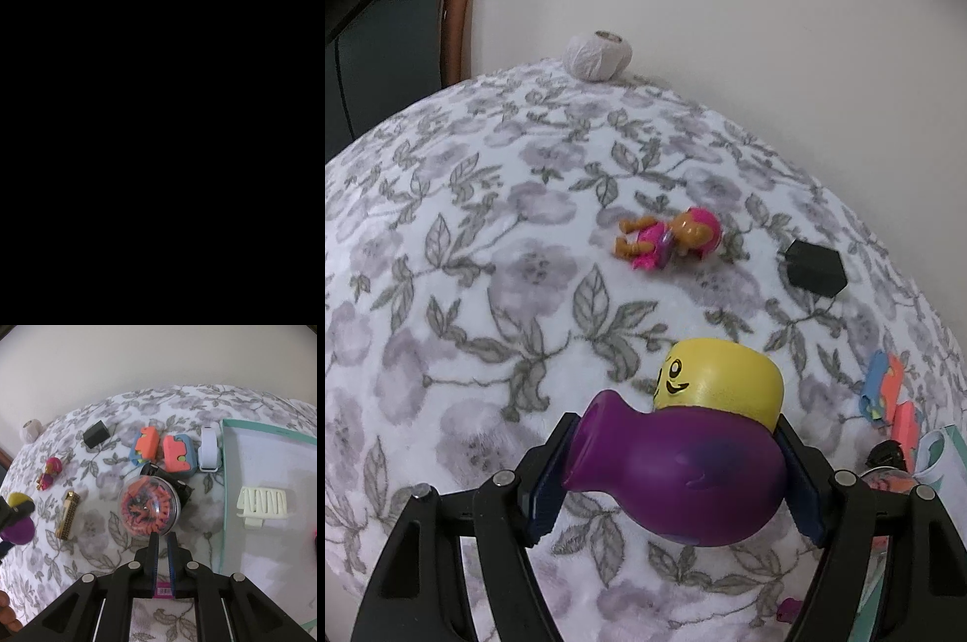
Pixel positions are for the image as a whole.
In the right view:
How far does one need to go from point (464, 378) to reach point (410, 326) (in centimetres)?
6.2

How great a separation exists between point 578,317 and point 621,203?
116mm

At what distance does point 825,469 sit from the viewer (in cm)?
6.6

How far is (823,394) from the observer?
0.672 ft

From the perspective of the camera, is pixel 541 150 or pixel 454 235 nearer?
pixel 454 235

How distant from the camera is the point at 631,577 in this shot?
128 millimetres

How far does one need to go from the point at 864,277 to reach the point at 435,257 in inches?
16.81

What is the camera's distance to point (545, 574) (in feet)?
0.392

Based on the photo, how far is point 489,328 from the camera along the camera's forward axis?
17.9cm

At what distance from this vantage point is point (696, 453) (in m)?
0.069

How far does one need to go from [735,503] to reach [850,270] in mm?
316

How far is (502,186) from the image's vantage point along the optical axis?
0.776ft

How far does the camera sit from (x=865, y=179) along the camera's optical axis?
32.1cm

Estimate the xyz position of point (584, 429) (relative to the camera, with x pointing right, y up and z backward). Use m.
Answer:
(-0.018, -0.030, -0.080)

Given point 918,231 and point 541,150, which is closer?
point 541,150

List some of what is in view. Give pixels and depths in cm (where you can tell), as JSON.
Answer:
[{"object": "purple vase-shaped toy", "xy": [683, 473], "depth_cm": 6.7}, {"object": "black block", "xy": [816, 267], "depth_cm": 23.0}, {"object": "pink doll", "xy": [667, 239], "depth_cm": 20.4}, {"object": "floral blanket", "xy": [475, 297], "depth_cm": 18.6}, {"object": "yarn ball", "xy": [597, 54]}]

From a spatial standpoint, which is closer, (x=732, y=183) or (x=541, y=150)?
(x=541, y=150)

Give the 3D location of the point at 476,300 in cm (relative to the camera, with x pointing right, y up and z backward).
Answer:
(-11.6, 1.6, -18.5)
